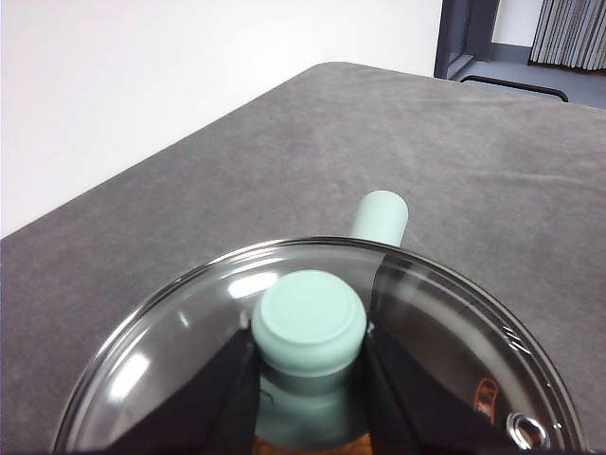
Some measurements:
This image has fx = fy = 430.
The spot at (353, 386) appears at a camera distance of 109 millimeters.
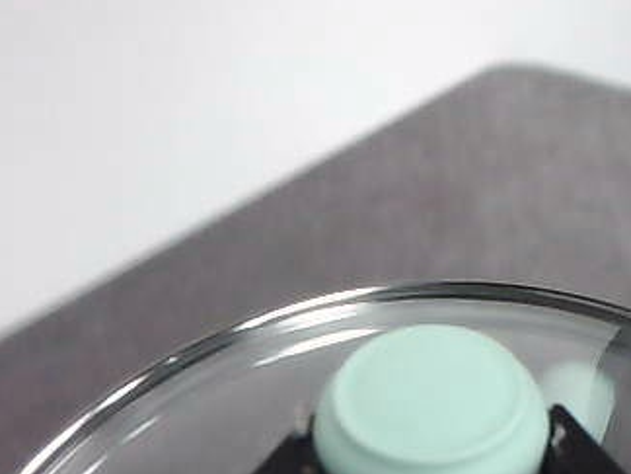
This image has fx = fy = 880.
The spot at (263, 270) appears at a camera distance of 622 millimeters.
